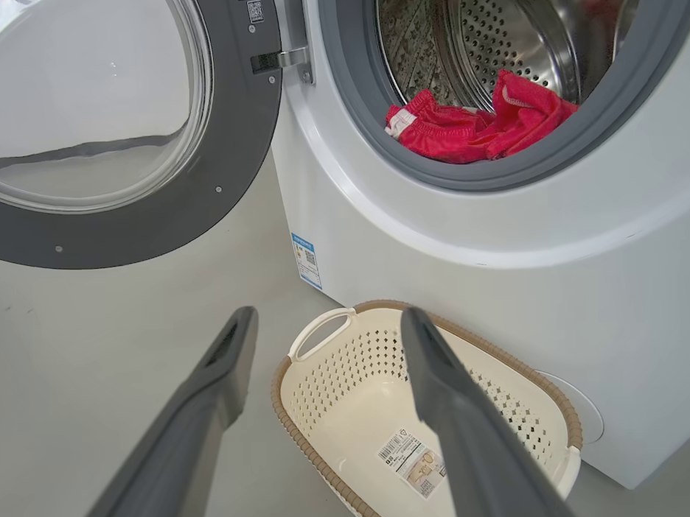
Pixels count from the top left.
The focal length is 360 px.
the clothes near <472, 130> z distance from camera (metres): 0.409
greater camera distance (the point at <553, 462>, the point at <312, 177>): point at <312, 177>
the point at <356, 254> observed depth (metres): 0.531
